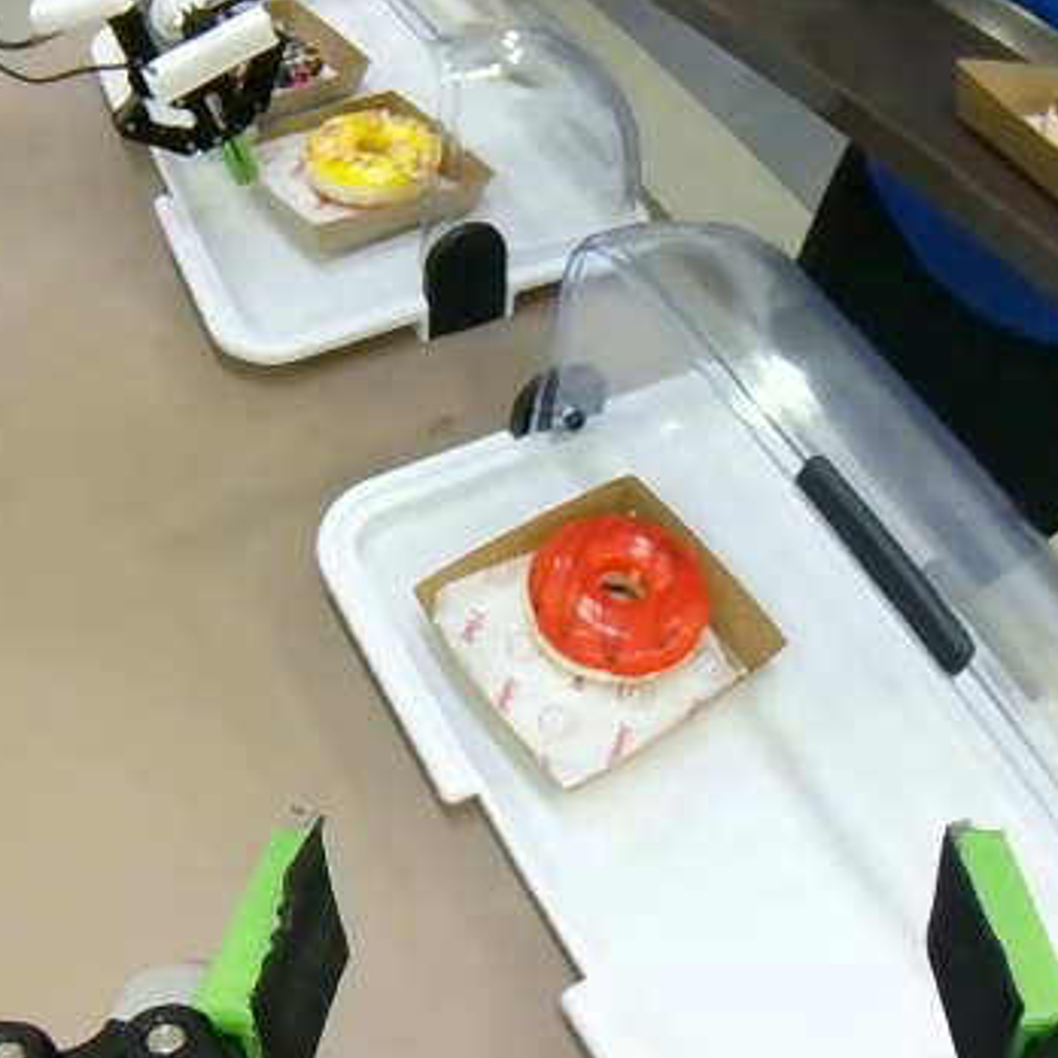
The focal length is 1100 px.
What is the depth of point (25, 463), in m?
0.575
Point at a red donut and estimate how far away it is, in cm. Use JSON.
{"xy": [621, 603], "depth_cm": 53.9}
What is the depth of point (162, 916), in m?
0.450
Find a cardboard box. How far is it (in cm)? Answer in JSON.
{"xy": [998, 92], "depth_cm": 49.0}
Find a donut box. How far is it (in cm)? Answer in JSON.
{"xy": [582, 725], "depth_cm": 52.9}
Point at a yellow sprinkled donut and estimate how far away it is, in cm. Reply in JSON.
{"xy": [372, 159], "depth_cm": 70.5}
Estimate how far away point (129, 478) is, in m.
0.579
